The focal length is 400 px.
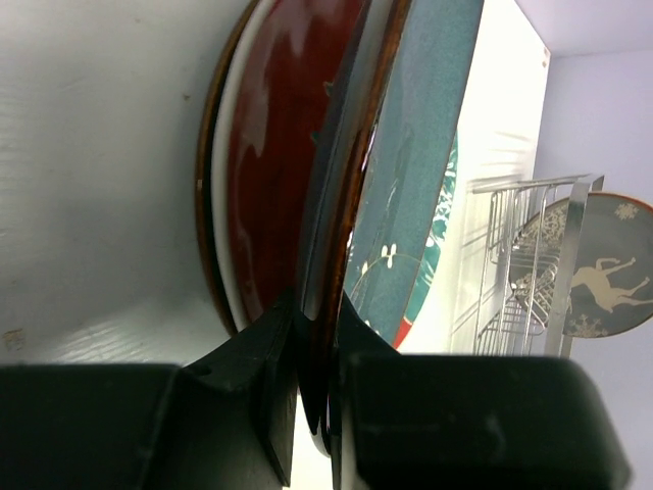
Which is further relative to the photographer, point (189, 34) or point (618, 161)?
point (618, 161)

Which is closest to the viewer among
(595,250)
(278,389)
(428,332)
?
(278,389)

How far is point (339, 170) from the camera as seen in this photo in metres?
0.090

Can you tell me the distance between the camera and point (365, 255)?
7.29 inches

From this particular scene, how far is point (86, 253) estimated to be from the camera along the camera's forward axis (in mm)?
128

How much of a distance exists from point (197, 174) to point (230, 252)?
0.033 meters

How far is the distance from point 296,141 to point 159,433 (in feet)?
0.481

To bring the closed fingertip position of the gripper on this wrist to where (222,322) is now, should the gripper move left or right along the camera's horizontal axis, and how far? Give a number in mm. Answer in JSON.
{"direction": "left", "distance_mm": 43}

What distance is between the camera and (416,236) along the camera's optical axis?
231 millimetres

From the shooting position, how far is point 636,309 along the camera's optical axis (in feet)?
1.843

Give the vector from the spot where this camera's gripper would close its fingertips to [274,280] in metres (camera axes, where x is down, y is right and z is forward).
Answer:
(-0.004, -0.017, 0.022)

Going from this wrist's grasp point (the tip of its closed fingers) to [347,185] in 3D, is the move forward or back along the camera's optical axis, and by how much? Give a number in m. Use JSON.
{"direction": "back", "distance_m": 0.060}

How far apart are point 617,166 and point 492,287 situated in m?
0.352

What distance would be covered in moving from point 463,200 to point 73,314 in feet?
1.257

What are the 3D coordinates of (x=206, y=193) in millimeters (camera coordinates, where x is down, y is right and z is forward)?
(-23, -49, 159)

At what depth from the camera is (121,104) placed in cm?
12.9

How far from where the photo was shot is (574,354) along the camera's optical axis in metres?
0.784

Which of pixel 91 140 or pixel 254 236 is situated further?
pixel 254 236

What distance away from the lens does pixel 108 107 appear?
126 mm

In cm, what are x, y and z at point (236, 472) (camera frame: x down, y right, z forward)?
(3.4, -1.4, 6.1)

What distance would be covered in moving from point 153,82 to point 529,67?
0.588m

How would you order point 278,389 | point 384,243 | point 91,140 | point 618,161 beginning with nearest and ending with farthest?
point 278,389, point 91,140, point 384,243, point 618,161

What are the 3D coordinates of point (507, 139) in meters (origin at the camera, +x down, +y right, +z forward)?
(-0.149, 0.239, 0.531)

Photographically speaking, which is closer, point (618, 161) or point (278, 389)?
point (278, 389)

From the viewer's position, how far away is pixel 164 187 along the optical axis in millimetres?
147

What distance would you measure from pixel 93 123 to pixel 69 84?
0.012m

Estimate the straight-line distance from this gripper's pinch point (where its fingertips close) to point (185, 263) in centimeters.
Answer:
5.4
